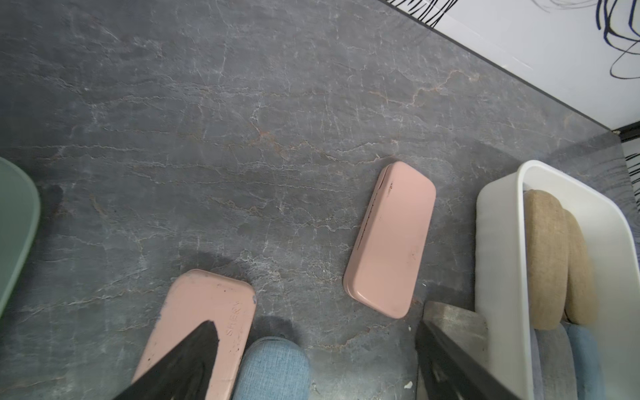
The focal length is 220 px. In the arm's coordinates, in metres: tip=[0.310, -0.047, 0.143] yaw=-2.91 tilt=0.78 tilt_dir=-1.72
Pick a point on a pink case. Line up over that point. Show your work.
Pink case: at (381, 274)
Going straight down, the gripper lands at: (270, 291)
Offset right in the picture ≈ 0.108 m
Offset up in the picture ≈ 0.015 m
Picture right, in the arm's axes = (cos(yaw), sin(yaw)) = (cos(-2.91), sin(-2.91)) = (-0.973, -0.230)
Picture up, in the arm's axes = (-sin(yaw), cos(yaw)) = (0.230, -0.973)
Move = offset right × picture right + offset up × picture up = 0.108 × (-0.973, -0.230) + 0.015 × (0.230, -0.973) = (-0.102, -0.039) m
Goal = tip + move = (0.310, -0.047) + (-0.102, -0.039) = (0.208, -0.086) m
Length of the move = √((-0.102)² + (-0.039)²) = 0.109 m
Lined up before moving (within 0.02 m)? 0.109 ≥ 0.02, so no
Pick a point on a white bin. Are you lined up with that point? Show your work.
White bin: at (501, 259)
Going straight down, the gripper lands at: (270, 291)
Offset right in the picture ≈ 0.267 m
Offset up in the picture ≈ 0.027 m
Picture right, in the arm's axes = (cos(yaw), sin(yaw)) = (cos(-2.91), sin(-2.91)) = (-0.973, -0.230)
Picture up, in the arm's axes = (-sin(yaw), cos(yaw)) = (0.230, -0.973)
Move = offset right × picture right + offset up × picture up = 0.267 × (-0.973, -0.230) + 0.027 × (0.230, -0.973) = (-0.254, -0.088) m
Goal = tip + move = (0.310, -0.047) + (-0.254, -0.088) = (0.056, -0.135) m
Length of the move = √((-0.254)² + (-0.088)²) = 0.269 m
Lined up (within 0.02 m)? 0.269 ≥ 0.02, so no
